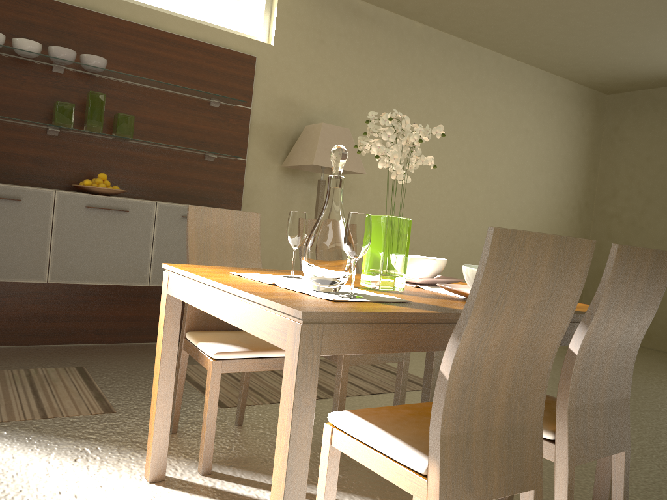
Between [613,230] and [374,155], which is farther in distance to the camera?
[613,230]

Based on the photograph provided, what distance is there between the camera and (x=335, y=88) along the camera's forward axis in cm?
499

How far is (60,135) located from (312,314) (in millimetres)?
3197

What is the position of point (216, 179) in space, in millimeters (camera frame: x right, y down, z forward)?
(-896, -541, 4425)

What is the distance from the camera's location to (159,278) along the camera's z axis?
3904 millimetres

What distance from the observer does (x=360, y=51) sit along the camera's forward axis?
5100 mm

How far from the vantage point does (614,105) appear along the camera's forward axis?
711 centimetres

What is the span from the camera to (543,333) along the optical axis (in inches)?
54.2

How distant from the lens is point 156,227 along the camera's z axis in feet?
12.7

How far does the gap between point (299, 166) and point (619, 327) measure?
3425 mm

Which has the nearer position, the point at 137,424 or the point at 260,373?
the point at 137,424

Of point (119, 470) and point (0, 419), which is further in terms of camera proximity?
point (0, 419)

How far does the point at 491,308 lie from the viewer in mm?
1241

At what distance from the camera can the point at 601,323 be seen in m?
1.60

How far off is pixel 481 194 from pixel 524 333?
4954mm

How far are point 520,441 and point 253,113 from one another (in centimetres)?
370

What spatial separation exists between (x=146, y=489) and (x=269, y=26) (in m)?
3.78

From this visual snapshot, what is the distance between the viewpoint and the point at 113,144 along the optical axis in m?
3.99

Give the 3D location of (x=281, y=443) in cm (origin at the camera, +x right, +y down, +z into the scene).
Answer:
(-12, 44, 131)

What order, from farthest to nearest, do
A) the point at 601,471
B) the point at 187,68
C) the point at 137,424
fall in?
the point at 187,68
the point at 137,424
the point at 601,471

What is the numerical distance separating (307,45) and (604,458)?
3.86 meters

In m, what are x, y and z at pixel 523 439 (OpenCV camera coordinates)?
(0.46, 0.46, 1.41)

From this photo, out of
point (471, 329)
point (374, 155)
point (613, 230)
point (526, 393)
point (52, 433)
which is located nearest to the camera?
point (471, 329)
